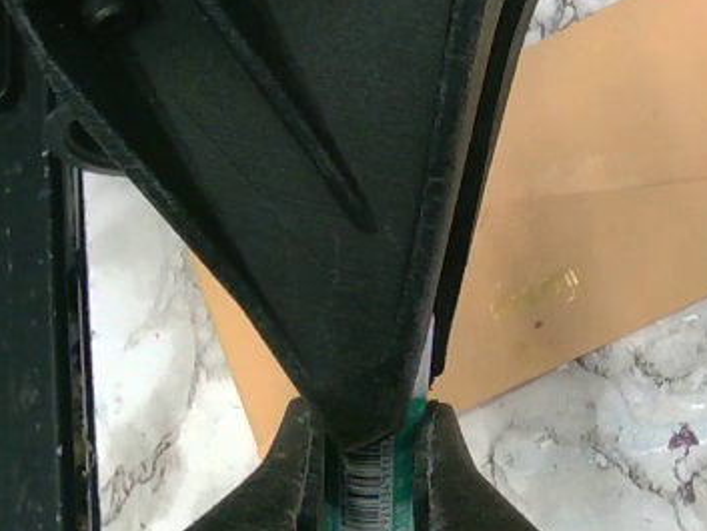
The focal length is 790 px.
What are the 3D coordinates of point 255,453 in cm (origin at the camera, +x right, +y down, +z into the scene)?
(-3.5, 6.7, 28.0)

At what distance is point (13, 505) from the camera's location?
0.30 m

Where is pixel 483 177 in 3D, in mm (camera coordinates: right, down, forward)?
(22, -15, 133)

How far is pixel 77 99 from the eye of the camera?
0.11 m

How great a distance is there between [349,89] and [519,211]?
0.577ft

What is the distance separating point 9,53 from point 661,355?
293 mm

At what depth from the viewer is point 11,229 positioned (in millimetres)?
336

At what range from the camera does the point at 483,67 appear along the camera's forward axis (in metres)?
0.11

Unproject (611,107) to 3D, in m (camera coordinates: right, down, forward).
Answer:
(0.091, -0.055, 0.272)

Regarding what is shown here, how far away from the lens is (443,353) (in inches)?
5.66

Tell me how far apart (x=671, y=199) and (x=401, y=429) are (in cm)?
17.3

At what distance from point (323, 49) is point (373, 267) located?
0.03 m

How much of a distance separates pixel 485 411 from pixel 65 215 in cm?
18.9

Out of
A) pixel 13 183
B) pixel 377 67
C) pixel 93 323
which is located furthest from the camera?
pixel 13 183

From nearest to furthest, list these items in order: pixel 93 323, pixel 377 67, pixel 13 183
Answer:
pixel 377 67 → pixel 93 323 → pixel 13 183

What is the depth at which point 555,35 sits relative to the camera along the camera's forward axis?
286 millimetres

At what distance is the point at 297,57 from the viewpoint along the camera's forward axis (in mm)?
107

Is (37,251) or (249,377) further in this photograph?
(37,251)

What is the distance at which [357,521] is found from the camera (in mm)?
121

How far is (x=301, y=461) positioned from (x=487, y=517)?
0.03 meters

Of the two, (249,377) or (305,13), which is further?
(249,377)

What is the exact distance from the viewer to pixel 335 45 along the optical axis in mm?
105

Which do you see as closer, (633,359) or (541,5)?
(633,359)
